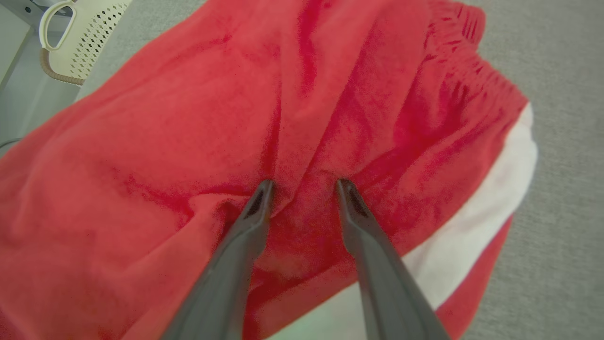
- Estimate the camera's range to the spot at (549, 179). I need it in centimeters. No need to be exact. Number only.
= 10
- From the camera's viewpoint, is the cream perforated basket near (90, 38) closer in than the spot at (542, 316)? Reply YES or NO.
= NO.
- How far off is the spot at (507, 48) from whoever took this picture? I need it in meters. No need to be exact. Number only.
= 0.13
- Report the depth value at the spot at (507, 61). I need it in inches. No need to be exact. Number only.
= 5
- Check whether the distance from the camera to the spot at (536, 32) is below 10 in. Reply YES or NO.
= YES.
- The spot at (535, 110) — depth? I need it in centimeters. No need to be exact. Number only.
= 11
